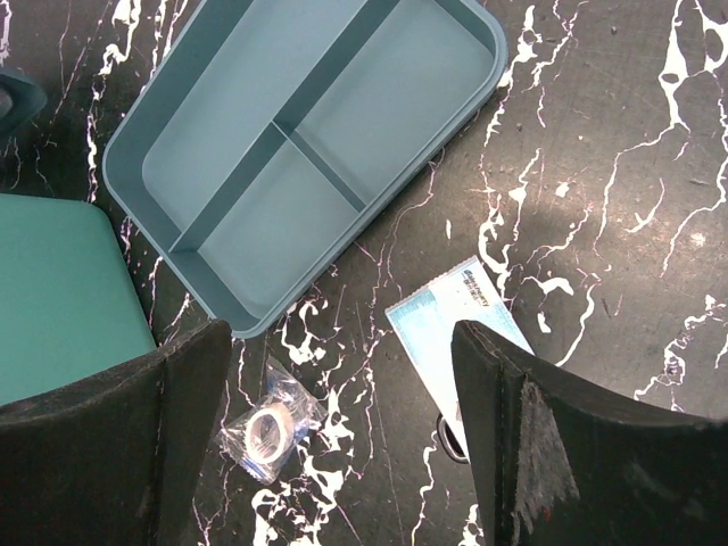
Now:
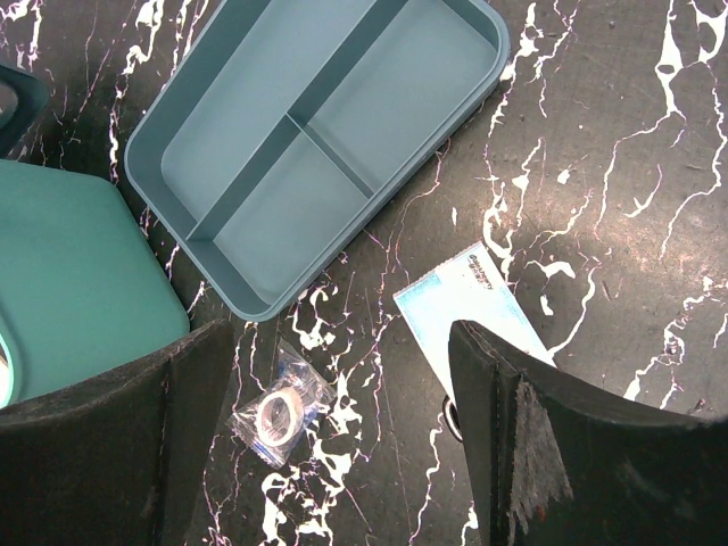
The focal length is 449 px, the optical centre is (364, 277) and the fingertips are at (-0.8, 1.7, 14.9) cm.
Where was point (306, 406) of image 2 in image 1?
[297, 423]
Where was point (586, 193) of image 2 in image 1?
[585, 207]
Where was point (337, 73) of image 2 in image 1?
[325, 78]
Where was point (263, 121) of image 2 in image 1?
[248, 127]
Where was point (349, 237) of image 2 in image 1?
[341, 249]
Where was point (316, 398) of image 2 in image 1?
[307, 415]
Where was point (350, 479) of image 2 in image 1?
[343, 496]
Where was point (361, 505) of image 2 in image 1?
[353, 522]
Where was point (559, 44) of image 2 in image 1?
[558, 50]
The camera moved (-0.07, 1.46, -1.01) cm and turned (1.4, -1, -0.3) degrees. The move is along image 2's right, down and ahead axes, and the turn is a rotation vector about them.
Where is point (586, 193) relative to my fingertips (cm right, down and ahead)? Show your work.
Same point in image 1: (585, 207)
Lens distortion: small
Without the rotation = (585, 207) rotated by (-1.4, 1, 0.3) degrees = (594, 219)
Parallax in y = 219 - 193 = 26 px
Pixels from centre = 219 - 277 = -58 px
Depth = (focal length * move down - pixels from centre * move ahead) / parallax = (449 * 1.46 - (-58) * (-1.01)) / 26 = (655.54 - 58.58) / 26 = 596.96 / 26 = 23.0 cm
Right of the camera = (x - centre x) * depth / focal length = (586 - 364) * 23.0 / 449 = 11.4 cm
Down from the camera = (y - centre y) * depth / focal length = (193 - 277) * 23.0 / 449 = -4.3 cm
From the fingertips = (right, down, depth) - fingertips = (11.4, -4.3, 23.0) - (-0.8, 1.7, 14.9) = (12.2, -6.0, 8.1) cm
Is that point where the fingertips would close? no
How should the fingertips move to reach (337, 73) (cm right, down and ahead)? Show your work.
Same point in image 1: (325, 78)
Lens distortion: small
Without the rotation = (325, 78) rotated by (-1.4, 1, 0.3) degrees = (334, 91)
Parallax in y = 91 - 73 = 18 px
Pixels from centre = 91 - 277 = -186 px
Depth = (focal length * move down - pixels from centre * move ahead) / parallax = (449 * 1.46 - (-186) * (-1.01)) / 18 = (655.54 - 187.86) / 18 = 467.68 / 18 = 26.0 cm
Right of the camera = (x - centre x) * depth / focal length = (337 - 364) * 26.0 / 449 = -1.6 cm
Down from the camera = (y - centre y) * depth / focal length = (73 - 277) * 26.0 / 449 = -11.8 cm
From the fingertips = (right, down, depth) - fingertips = (-1.6, -11.8, 26.0) - (-0.8, 1.7, 14.9) = (-0.8, -13.5, 11.1) cm
Is that point where the fingertips would close? no
